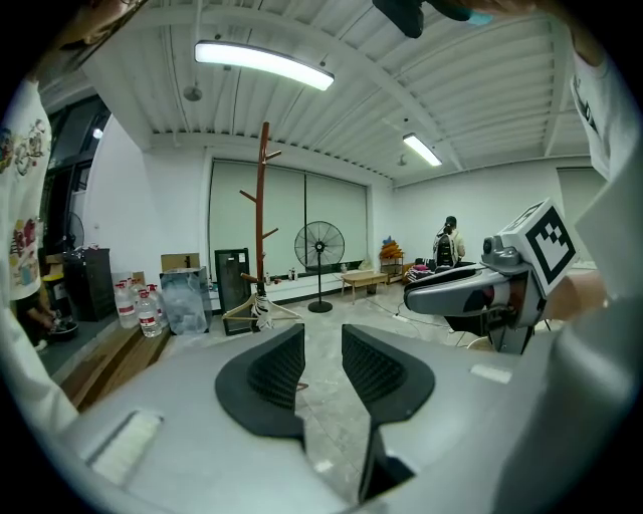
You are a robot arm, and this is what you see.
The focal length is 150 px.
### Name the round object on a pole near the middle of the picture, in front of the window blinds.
It is a standing electric fan.

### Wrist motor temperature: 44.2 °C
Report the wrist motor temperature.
44.2 °C

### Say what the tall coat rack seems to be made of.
The coat rack seems to be made of wood.

### Where along the depth axis is the spot at (263, 313), counting from the camera? Report lengths in feet.
2.1 ft.

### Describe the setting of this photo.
A white-walled indoor room with a tiled floor

### I'm trying to figure out if the spot at pixel (366, 157) or the stand at (260, 216) is closer to the camera. Which?
The stand at (260, 216).

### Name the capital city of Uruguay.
Montevideo

